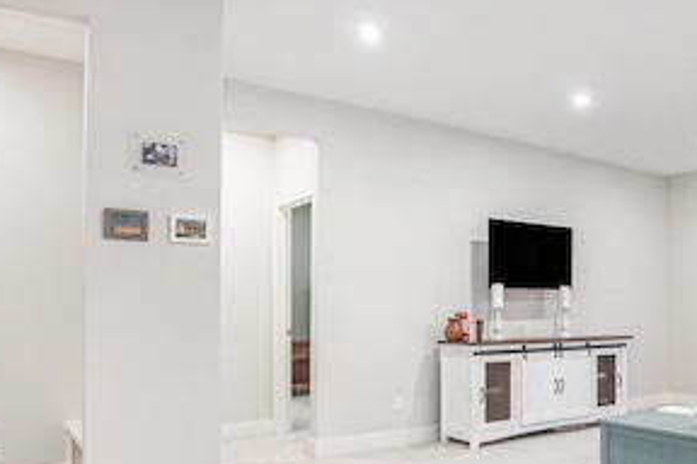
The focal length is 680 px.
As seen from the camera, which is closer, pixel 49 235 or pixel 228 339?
pixel 49 235

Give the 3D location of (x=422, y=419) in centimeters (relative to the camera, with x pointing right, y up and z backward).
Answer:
(63, -159, -566)

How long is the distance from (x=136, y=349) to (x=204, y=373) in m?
0.33

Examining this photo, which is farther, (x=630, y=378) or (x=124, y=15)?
(x=630, y=378)

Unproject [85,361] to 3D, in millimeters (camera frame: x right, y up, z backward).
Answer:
(-1140, -609, -3395)

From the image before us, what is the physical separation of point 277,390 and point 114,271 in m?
3.10

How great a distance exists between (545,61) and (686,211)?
402cm

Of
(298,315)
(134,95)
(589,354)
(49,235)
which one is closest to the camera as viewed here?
(134,95)

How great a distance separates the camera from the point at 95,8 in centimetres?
361

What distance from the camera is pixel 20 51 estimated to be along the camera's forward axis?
16.3ft

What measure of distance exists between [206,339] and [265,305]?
111 inches

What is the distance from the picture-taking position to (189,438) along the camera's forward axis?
3506 mm

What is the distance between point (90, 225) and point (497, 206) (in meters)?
3.84

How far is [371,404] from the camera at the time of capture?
17.9 ft

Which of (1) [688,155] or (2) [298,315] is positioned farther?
(2) [298,315]

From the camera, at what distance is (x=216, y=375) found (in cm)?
359

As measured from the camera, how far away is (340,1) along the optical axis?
387cm

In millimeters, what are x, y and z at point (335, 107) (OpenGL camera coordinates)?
(-46, 939, -5622)

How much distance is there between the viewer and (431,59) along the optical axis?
4569 millimetres

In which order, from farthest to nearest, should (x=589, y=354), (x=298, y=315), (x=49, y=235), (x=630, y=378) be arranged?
(x=298, y=315) → (x=630, y=378) → (x=589, y=354) → (x=49, y=235)

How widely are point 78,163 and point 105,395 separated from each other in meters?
2.12

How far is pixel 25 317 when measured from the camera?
4.79 meters

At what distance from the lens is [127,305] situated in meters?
3.47
